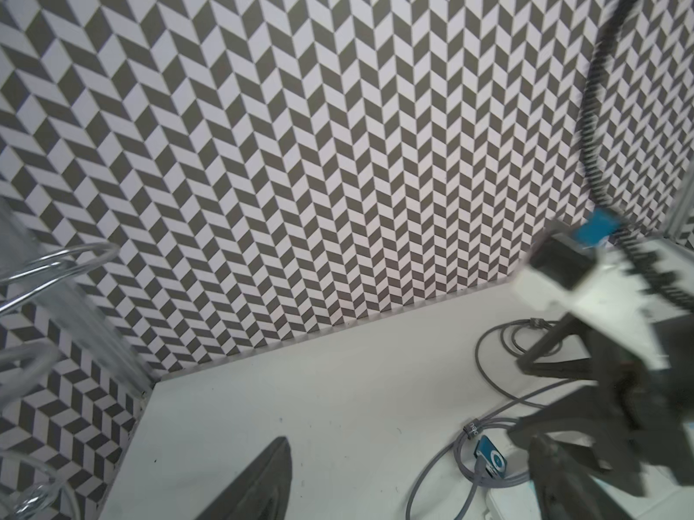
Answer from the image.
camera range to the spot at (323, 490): 352 mm.
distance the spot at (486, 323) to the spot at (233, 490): 530 mm.
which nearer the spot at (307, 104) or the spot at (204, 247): The spot at (307, 104).
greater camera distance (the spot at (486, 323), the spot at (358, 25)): The spot at (486, 323).
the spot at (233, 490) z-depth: 70 mm.
